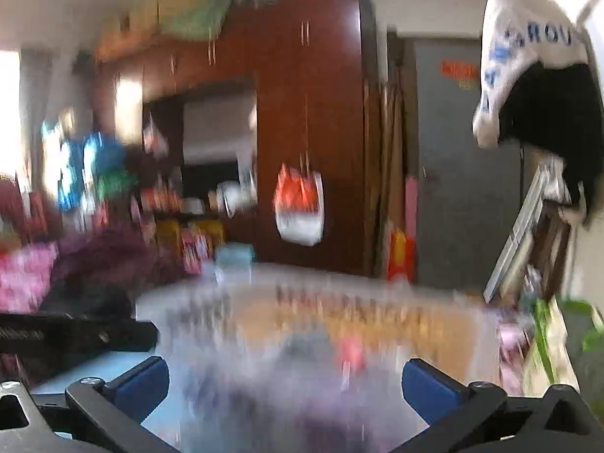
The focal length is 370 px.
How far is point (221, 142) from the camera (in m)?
3.082
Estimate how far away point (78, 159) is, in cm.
282.6
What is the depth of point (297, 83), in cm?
224.9
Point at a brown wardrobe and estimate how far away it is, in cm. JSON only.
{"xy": [310, 117], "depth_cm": 227.7}
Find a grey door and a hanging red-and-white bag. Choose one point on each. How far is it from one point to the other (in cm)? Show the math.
Grey door: at (458, 166), depth ~ 224.7 cm
Hanging red-and-white bag: at (298, 206), depth ~ 237.5 cm
Difference across the image ~ 113.4 cm
Depth difference = 237.5 - 224.7 = 12.8 cm
Straight-line distance = sqrt(difference across the image**2 + depth difference**2) = sqrt(113.4**2 + 12.8**2) = 114.1 cm
